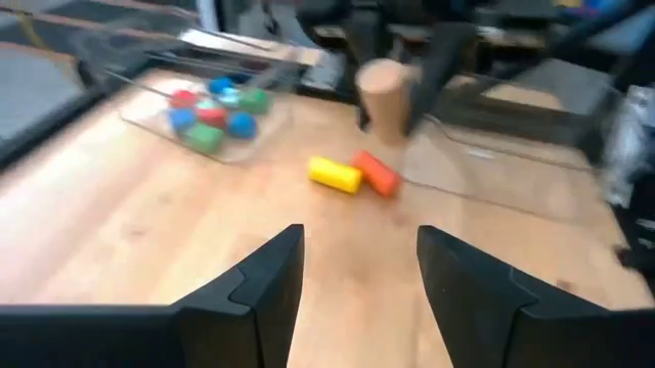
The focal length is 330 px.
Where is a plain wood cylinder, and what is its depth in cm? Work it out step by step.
Pixel: (381, 78)
Opposite edges: (382, 59), (382, 141)
Apparent span = 141 - 59 = 82 px
True span ≈ 5.7 cm
Depth = focal length * true span / apparent span = 330 * 5.7 / 82 = 22.9 cm
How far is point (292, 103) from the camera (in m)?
0.54
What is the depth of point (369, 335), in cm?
28.9
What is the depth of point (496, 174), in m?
0.45
